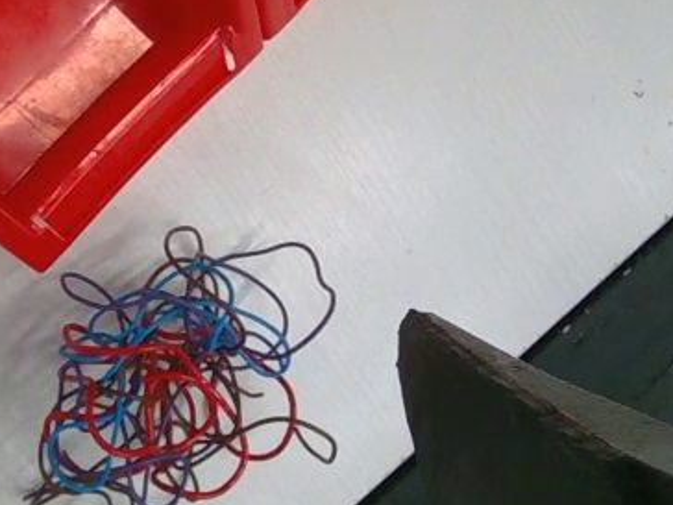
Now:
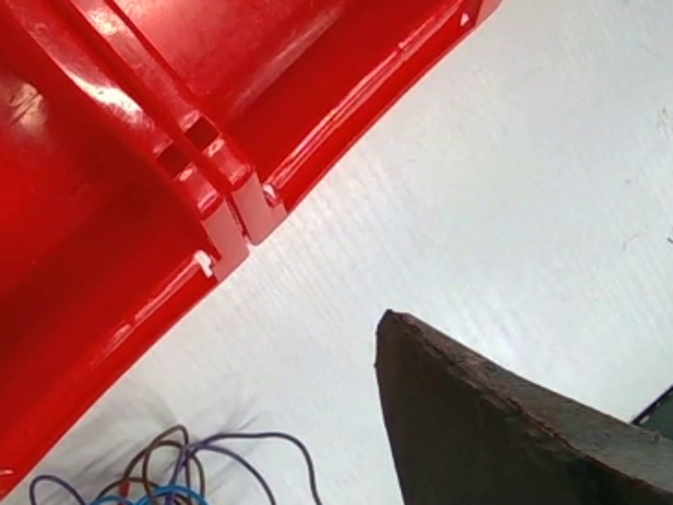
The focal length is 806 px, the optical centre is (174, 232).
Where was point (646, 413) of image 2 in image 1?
[626, 265]
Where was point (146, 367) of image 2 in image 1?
[165, 180]
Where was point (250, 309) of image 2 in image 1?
[258, 132]
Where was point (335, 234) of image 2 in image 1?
[332, 65]
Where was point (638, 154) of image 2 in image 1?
[602, 10]
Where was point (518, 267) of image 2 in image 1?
[500, 109]
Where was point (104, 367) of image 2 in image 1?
[131, 136]
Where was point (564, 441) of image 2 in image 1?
on the gripper
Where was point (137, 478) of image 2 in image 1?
[158, 287]
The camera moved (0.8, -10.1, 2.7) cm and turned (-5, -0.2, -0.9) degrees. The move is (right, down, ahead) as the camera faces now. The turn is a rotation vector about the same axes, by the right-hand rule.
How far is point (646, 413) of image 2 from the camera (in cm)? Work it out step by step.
In image 1: (626, 265)
Lens distortion: small
Corrected for the turn = (626, 265) rotated by (5, 0.2, 0.9) degrees = (630, 202)
Parallax in y = 202 - 413 = -211 px
Pixels from centre = 202 - 232 = -30 px
Depth = (focal length * move down - pixels from centre * move ahead) / parallax = (806 * (-10.1) - (-30) * 2.7) / (-211) = (-8140.6 - (-81)) / (-211) = -8059.6 / (-211) = 38.2 cm
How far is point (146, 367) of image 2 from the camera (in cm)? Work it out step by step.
In image 1: (165, 180)
Lens distortion: small
Corrected for the turn = (165, 180) rotated by (5, 0.2, 0.9) degrees = (169, 109)
Parallax in y = 109 - 367 = -258 px
Pixels from centre = 109 - 232 = -123 px
Depth = (focal length * move down - pixels from centre * move ahead) / parallax = (806 * (-10.1) - (-123) * 2.7) / (-258) = (-8140.6 - (-332.1)) / (-258) = -7808.5 / (-258) = 30.3 cm
